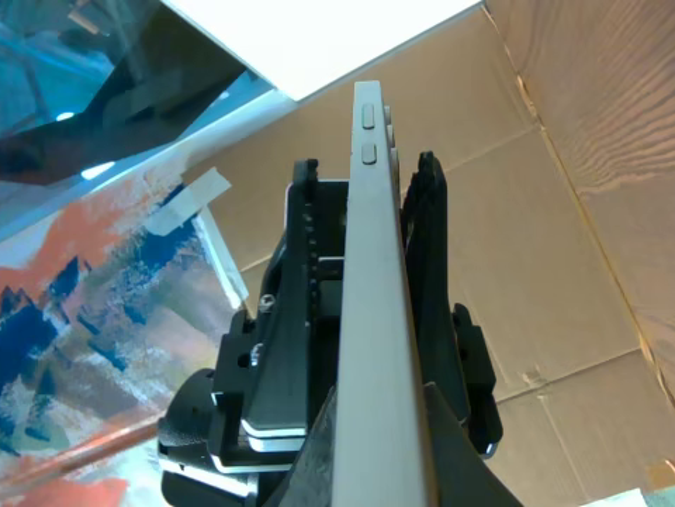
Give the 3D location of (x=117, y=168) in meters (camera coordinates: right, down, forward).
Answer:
(-0.404, -0.157, 0.867)

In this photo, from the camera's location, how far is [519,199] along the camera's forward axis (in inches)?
27.11

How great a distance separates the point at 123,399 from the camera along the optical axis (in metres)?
0.92

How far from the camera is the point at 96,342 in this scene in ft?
3.00

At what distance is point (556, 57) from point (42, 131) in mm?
752

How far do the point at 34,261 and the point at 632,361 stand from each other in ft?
3.59

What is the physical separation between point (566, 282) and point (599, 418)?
227 mm

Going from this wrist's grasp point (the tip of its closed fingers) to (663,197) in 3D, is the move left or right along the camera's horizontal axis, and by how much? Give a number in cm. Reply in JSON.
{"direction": "right", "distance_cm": 30.4}

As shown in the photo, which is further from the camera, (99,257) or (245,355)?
(99,257)

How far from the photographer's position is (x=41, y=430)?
97.2cm

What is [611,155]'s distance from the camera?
48.6 centimetres

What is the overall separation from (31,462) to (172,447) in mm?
997

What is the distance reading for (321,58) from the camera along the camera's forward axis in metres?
0.70

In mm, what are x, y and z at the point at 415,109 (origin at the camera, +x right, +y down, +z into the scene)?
(126, -230, 718)

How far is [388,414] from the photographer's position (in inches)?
2.56

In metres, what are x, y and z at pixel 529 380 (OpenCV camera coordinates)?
(0.311, 0.206, 0.717)

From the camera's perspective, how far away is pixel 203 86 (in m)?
0.75

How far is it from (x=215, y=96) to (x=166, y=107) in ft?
0.27

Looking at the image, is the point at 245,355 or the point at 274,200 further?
the point at 274,200

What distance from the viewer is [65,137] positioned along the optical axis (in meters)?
0.77

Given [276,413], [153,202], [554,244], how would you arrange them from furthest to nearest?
[153,202] > [554,244] > [276,413]

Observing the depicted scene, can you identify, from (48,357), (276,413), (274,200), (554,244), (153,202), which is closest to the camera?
(276,413)

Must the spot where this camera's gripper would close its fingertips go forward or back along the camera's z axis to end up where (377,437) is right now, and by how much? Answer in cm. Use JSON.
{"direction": "back", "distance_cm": 3.2}

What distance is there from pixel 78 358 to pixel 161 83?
1.865ft

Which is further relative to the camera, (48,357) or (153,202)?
(48,357)

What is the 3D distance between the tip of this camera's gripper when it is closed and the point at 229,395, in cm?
8.2

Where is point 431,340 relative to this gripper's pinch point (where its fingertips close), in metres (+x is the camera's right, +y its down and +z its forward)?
(0.018, -0.012, 0.024)
